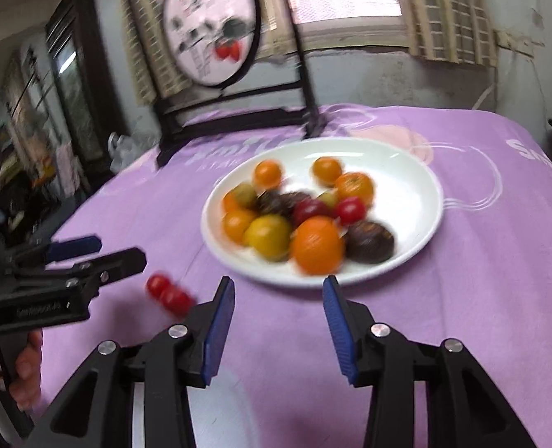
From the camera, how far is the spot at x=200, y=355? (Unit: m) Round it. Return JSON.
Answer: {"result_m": 0.07}
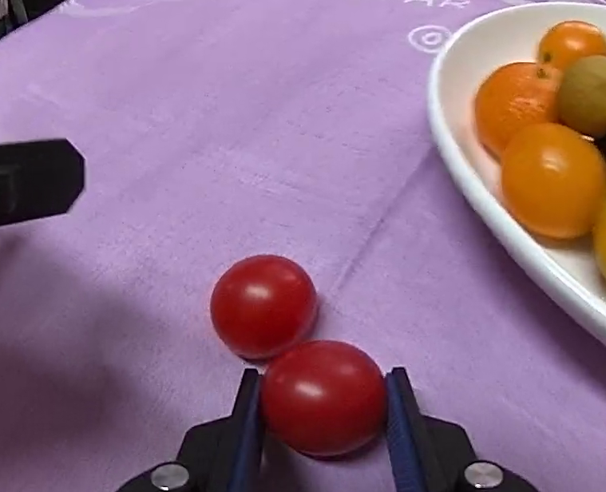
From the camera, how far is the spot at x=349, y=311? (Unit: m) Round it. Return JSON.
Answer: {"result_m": 0.15}
